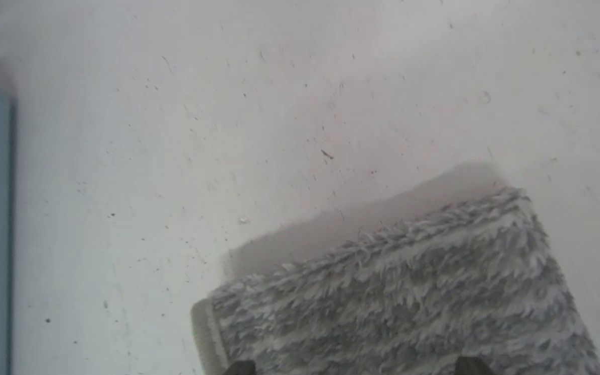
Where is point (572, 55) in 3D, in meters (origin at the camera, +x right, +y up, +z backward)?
(0.089, 0.041, -0.103)

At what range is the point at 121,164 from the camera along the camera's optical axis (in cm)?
14.7

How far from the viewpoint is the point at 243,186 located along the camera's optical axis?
13.3cm

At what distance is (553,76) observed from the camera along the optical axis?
0.342ft

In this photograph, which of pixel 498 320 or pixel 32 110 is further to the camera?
pixel 32 110

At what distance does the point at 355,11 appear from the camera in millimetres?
122

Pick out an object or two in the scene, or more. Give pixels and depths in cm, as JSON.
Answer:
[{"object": "folded grey cloth", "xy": [401, 308], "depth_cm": 11.4}]

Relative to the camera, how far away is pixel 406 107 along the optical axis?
0.12 metres

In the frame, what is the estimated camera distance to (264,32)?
13.2 cm

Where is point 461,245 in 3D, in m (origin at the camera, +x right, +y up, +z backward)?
(0.054, -0.018, -0.110)

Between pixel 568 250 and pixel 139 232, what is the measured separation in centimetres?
15.7

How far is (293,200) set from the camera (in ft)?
0.42

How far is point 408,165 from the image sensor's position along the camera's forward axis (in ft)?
0.38

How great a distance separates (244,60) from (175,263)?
0.08m

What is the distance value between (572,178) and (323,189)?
0.268 feet

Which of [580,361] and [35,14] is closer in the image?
[580,361]

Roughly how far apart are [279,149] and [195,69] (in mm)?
48
